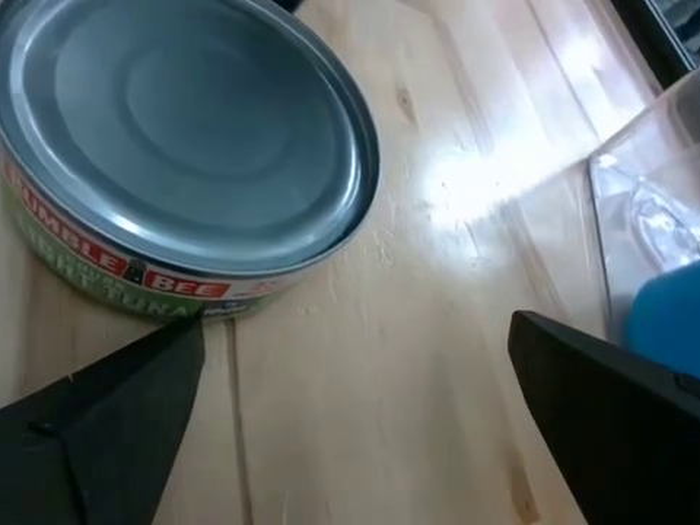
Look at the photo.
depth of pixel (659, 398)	0.07 m.
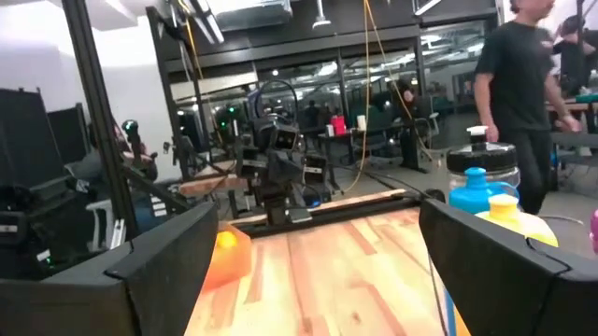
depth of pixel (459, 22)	4.32 m.
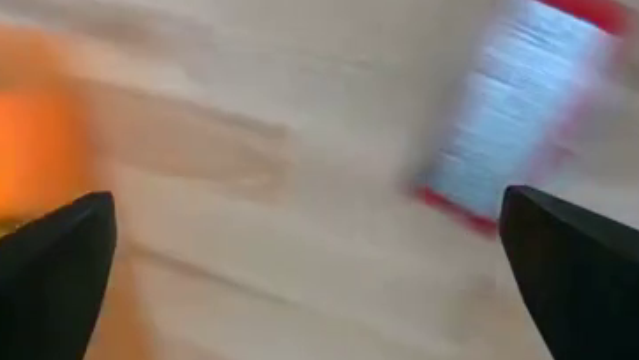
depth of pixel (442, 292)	0.27 m.
